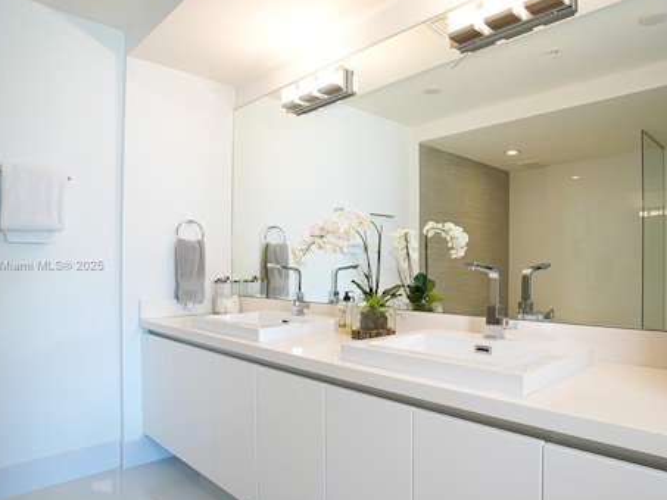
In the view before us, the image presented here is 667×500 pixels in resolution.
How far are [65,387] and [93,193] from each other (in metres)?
1.01

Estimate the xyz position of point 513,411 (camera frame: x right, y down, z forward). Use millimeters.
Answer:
(383, 343, 924)

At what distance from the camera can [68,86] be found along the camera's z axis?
2.53m

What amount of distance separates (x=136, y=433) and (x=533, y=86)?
8.57 ft

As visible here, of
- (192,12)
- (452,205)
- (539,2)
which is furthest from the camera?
(192,12)

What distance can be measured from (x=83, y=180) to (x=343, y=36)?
60.2 inches

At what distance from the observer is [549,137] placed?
148 centimetres

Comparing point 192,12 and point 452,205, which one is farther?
point 192,12

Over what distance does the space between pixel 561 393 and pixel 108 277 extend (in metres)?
2.37

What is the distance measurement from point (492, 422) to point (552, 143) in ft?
3.12

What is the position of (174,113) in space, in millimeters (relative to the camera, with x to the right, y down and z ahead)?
(-886, -769, 2758)

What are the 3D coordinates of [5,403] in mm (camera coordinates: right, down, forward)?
(-1538, 734, 2341)

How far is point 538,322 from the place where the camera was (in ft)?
4.80

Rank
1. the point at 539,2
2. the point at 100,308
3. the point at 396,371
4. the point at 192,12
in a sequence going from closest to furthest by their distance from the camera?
the point at 396,371
the point at 539,2
the point at 192,12
the point at 100,308

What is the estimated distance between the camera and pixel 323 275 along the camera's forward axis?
2.38 metres

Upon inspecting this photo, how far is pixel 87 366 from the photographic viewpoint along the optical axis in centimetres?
254

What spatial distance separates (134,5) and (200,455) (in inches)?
84.3

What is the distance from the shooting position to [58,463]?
2.44 m

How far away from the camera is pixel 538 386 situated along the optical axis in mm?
1003

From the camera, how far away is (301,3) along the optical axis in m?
1.95

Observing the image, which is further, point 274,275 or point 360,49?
point 274,275

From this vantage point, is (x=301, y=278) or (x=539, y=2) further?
(x=301, y=278)

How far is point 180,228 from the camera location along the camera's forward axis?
277 centimetres
